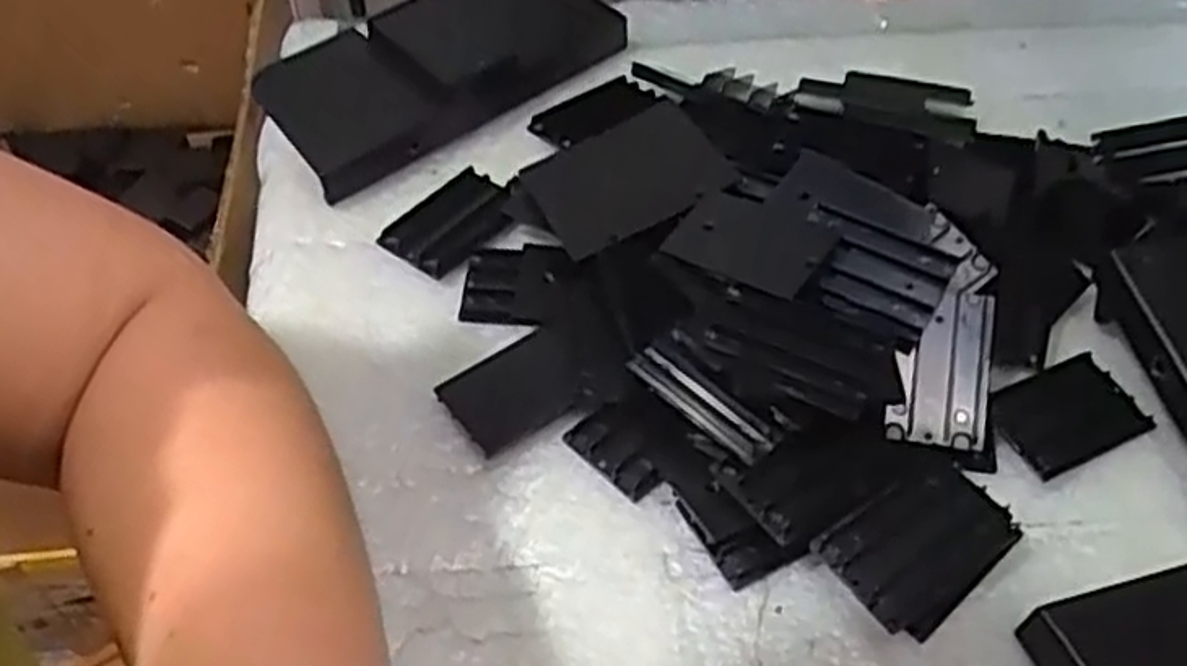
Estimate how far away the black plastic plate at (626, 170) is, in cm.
41.5
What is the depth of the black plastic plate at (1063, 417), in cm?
36.5
